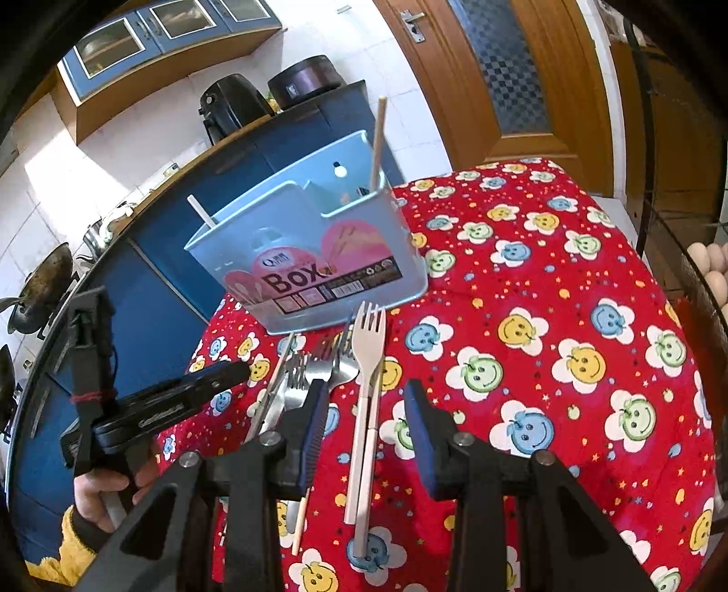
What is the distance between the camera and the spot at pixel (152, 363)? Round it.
Roughly 53 cm.
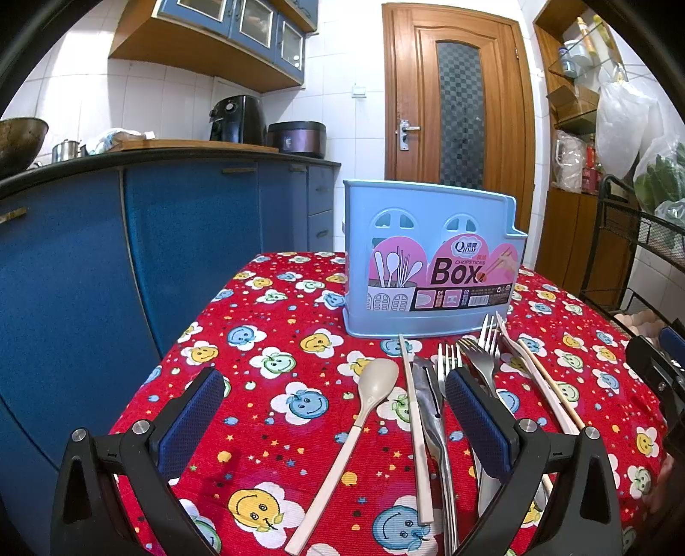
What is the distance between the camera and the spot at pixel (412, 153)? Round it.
Roughly 125 cm.
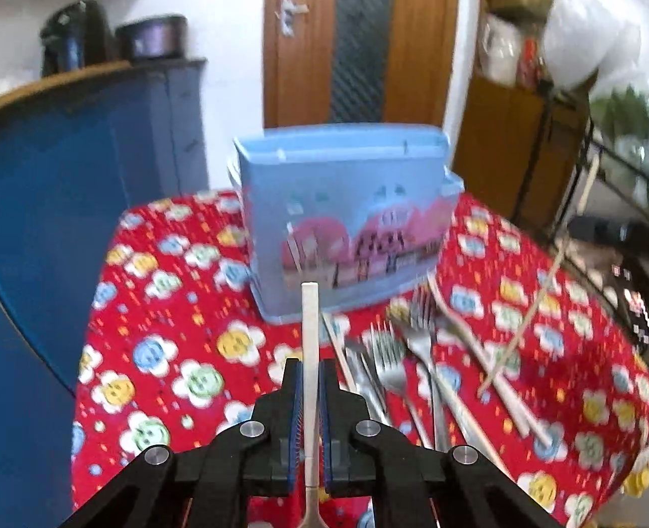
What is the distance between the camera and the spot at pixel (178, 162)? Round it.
Roughly 106 cm.
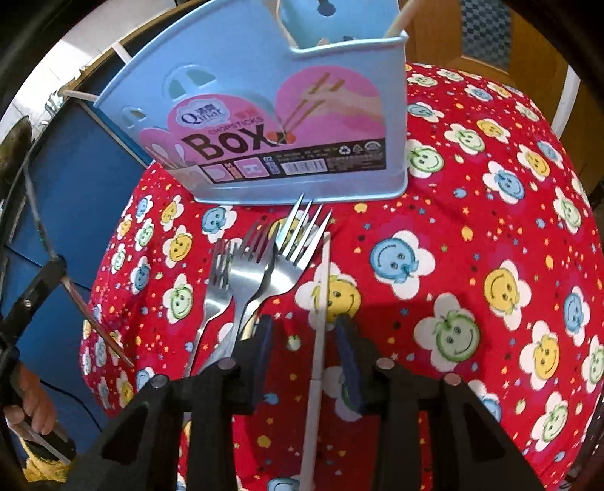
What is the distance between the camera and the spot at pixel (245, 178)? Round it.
Roughly 15 cm.
